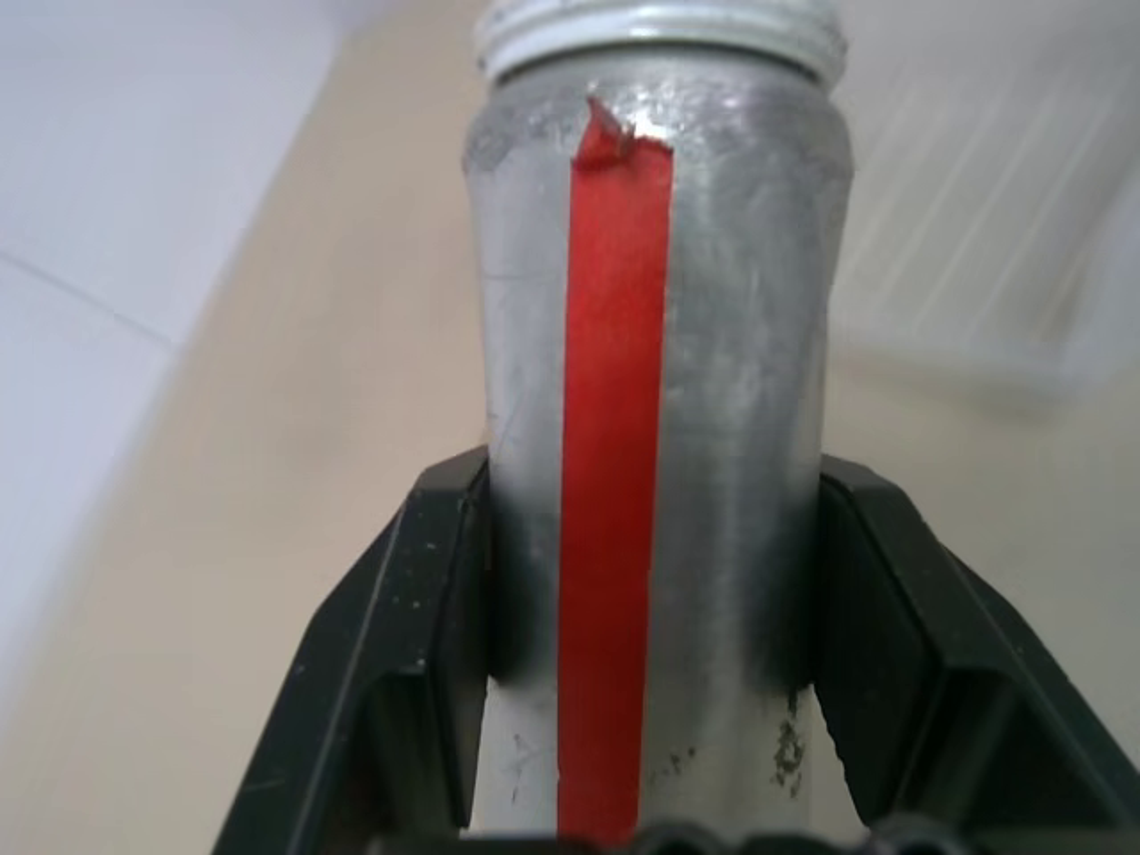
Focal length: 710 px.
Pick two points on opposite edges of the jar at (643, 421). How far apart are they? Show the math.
Actual size ≈ 3.6 cm
Edge pixels: (488, 421), (820, 421)
Apparent size = 820 - 488 = 332 px
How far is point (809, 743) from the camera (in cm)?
8.6
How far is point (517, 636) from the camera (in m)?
0.078
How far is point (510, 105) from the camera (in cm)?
7.0
